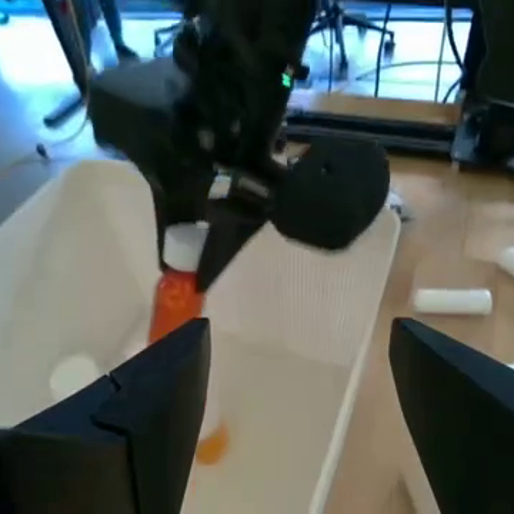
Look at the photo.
(1) One statement says the bottle near (179, 299) is right of the image centre; another says it is left. Which should be rejected, the first or the second?
Solution: the first
(2) For a narrow frame that holds only half the photo, left or right, which half should go in so the bottle near (179, 299) is included?
Solution: left
